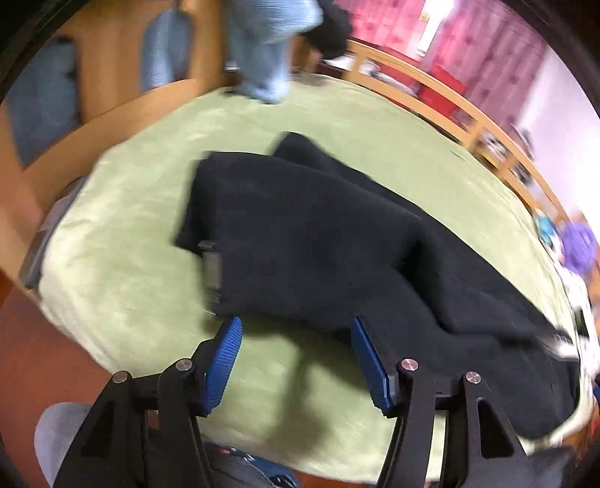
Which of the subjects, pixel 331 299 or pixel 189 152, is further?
pixel 189 152

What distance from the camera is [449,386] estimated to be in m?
0.060

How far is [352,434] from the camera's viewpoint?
13.2 cm

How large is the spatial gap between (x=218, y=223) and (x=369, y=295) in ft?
0.368

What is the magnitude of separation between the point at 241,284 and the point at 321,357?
0.087m

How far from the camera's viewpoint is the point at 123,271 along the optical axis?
6.11 inches

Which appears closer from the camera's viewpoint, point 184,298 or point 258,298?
point 258,298

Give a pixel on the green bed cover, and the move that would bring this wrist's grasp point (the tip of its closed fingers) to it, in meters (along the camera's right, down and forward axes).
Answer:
[124, 240], offset (-0.158, -0.053, 0.039)

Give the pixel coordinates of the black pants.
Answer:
(323, 240)

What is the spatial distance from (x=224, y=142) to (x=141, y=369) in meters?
0.307

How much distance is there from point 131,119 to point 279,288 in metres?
0.380

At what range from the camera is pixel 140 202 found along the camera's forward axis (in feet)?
0.647

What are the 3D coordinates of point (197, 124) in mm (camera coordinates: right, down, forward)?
(-167, -231, 317)

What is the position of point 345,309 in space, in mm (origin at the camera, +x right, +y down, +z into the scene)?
(32, 31, 145)

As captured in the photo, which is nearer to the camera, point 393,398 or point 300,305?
point 393,398

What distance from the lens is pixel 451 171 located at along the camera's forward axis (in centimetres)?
55.6

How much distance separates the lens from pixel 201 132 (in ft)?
0.996

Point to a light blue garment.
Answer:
[270, 41]

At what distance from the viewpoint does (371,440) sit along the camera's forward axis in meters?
0.131

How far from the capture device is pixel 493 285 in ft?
0.855
